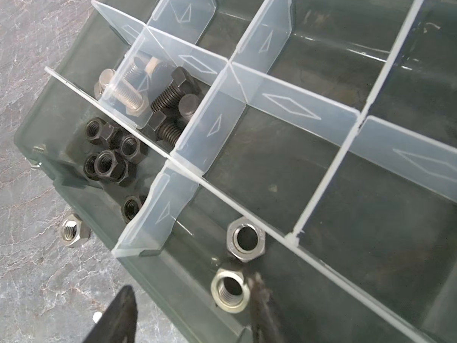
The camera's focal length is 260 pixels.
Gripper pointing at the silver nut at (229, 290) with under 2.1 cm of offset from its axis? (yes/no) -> no
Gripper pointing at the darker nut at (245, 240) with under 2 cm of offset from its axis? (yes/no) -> no
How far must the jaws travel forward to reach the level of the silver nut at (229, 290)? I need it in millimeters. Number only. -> 33
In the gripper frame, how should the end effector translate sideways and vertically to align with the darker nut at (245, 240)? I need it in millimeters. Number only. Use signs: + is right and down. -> [38, 37]
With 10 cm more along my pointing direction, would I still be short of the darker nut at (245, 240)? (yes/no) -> no
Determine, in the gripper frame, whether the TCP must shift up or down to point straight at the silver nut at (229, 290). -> down
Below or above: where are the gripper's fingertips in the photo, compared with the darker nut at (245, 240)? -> below
